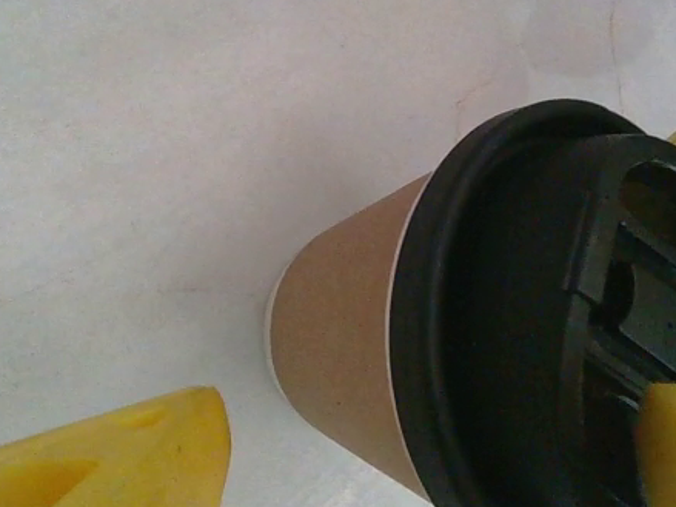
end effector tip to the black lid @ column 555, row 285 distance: 3 centimetres
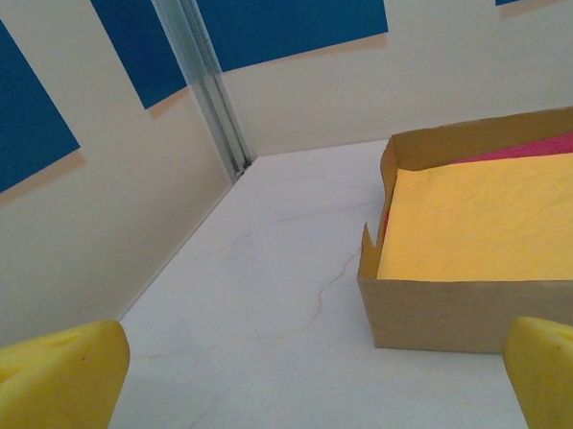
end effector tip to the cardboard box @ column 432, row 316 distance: 13 centimetres
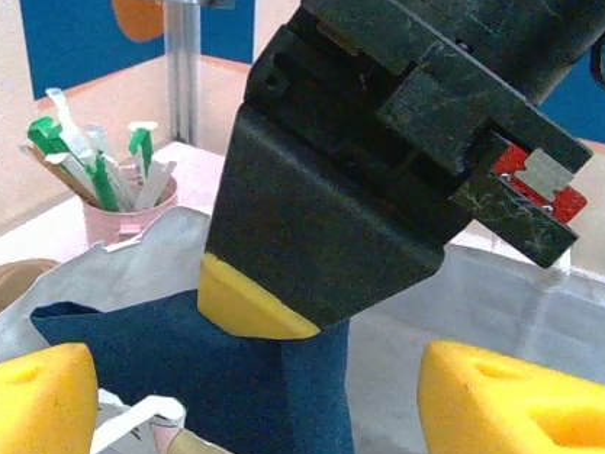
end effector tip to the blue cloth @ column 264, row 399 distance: 8 centimetres
